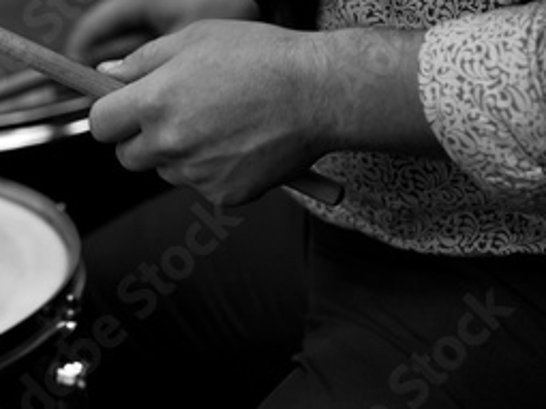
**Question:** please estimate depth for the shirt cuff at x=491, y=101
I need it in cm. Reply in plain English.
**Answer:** The distance between the lens and the shirt cuff at x=491, y=101 is 130 cm.

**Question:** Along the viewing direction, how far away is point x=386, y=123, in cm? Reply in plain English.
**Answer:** Along the camera's viewing axis, point x=386, y=123 is 134 cm out.

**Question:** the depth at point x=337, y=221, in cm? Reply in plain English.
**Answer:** Point x=337, y=221 lies at roughly 149 cm from the camera.

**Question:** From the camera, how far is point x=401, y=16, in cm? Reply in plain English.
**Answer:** From the viewpoint of this photo, point x=401, y=16 is 143 cm away.

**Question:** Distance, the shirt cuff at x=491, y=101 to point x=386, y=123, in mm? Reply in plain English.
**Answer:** The actual distance between the shirt cuff at x=491, y=101 and point x=386, y=123 is close to 70 mm.

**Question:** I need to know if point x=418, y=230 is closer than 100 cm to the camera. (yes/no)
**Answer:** no

